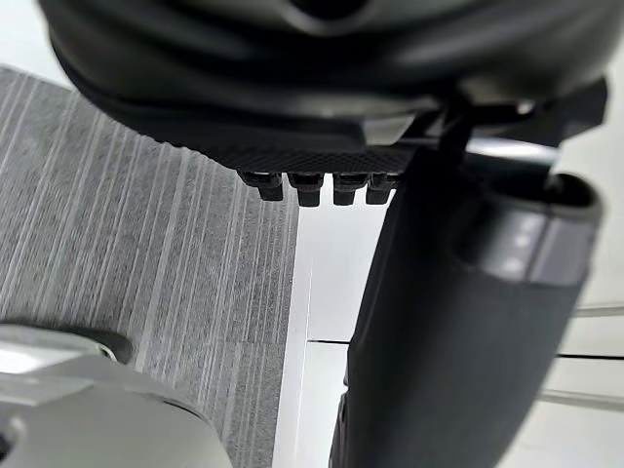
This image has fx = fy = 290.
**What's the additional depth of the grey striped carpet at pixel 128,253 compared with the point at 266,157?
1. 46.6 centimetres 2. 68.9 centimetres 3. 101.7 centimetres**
1. 46.6 centimetres

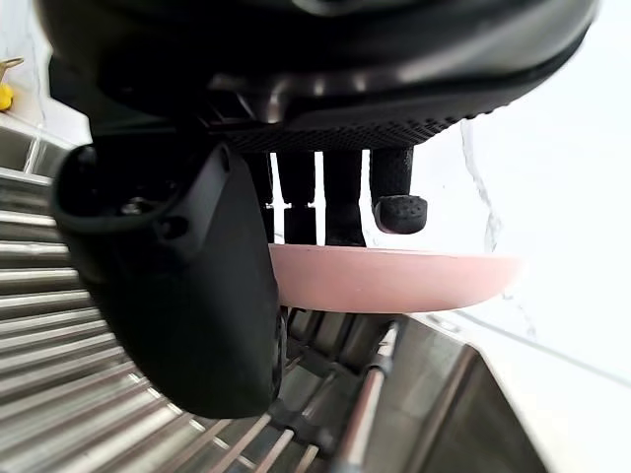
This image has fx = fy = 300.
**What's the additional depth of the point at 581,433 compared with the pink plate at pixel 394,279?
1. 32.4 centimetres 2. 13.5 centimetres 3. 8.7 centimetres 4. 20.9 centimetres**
2. 13.5 centimetres

